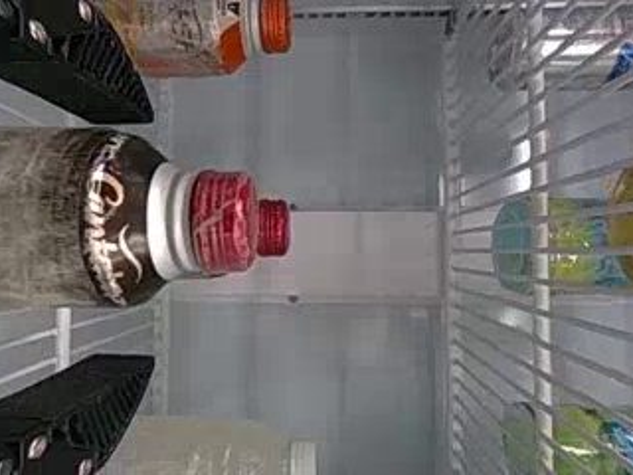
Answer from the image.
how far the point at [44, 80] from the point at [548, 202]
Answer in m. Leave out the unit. 0.264
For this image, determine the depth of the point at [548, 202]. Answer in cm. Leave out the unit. 26.3
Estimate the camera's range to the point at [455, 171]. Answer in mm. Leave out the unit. 405
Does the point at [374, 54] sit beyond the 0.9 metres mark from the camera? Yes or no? No
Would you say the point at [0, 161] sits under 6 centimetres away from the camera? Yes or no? No
